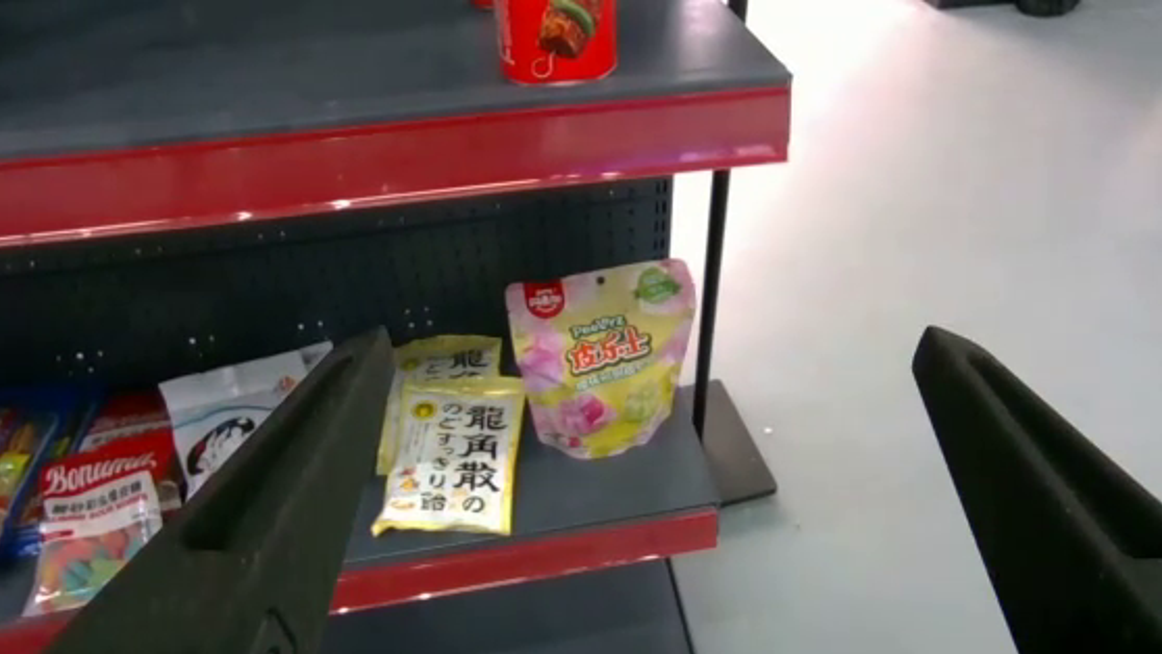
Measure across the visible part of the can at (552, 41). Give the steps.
True size: about 5.9 cm
Opposite edges: (500, 41), (615, 41)
Size in pixels = 615 - 500 = 115 px
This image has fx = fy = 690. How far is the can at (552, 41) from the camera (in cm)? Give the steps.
Depth = focal length * true size / size in pixels = 690 * 5.9 / 115 = 35.4 cm
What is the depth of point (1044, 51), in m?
2.555
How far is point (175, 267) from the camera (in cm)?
70.8
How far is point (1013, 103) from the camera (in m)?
2.320
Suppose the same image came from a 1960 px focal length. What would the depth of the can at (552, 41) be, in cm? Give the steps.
Depth = focal length * true size / size in pixels = 1960 * 5.9 / 115 = 100.6 cm
